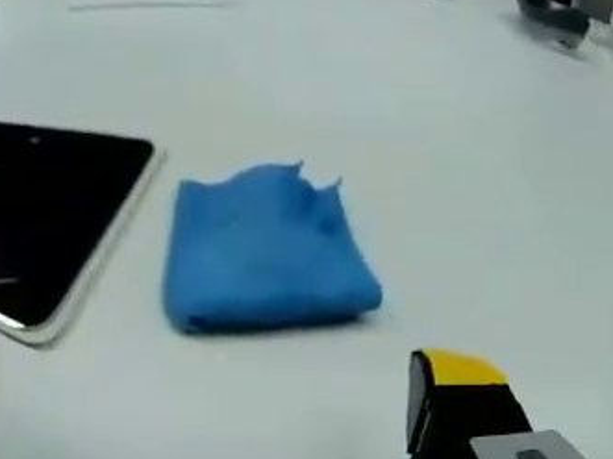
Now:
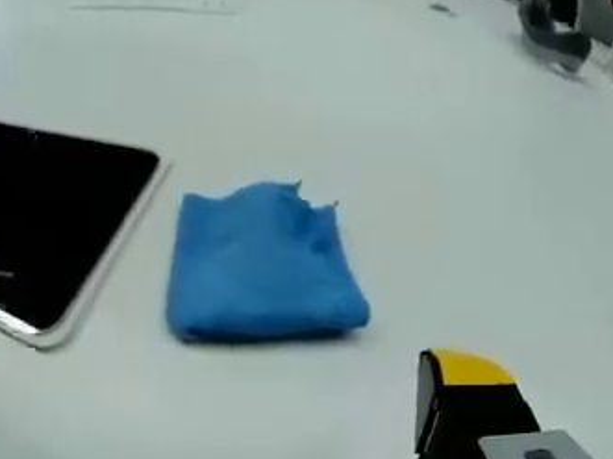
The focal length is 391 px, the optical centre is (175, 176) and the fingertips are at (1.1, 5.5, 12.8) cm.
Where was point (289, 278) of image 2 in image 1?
[294, 261]
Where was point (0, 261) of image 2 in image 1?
out of view
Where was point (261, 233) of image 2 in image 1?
[263, 216]
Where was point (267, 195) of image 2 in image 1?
[268, 177]
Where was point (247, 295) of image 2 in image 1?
[250, 281]
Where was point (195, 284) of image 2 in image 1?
[194, 272]
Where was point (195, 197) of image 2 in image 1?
[192, 183]
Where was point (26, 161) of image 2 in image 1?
[20, 157]
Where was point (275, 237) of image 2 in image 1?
[277, 220]
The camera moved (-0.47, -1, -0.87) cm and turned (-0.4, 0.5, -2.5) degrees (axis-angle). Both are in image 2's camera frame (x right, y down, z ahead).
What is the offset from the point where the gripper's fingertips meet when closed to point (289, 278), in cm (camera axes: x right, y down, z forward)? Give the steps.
In image 1: (294, 261)
Lens distortion: too large to triangulate
Depth ~ 18.5 cm
Right of the camera ~ 5.7 cm
Down from the camera ~ 5.1 cm
From the fingertips = (right, down, depth) - fingertips = (5.7, 5.1, 18.5) - (1.1, 5.5, 12.8) = (4.6, -0.4, 5.7) cm
Between the fingers? no
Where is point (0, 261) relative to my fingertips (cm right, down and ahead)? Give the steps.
In image 1: out of view, so can't triangulate
Depth ~ 22.2 cm
Right of the camera ~ -10.9 cm
Down from the camera ~ 5.3 cm
From the fingertips = (right, down, depth) - fingertips = (-10.9, 5.3, 22.2) - (1.1, 5.5, 12.8) = (-12.0, -0.2, 9.4) cm
Between the fingers? no
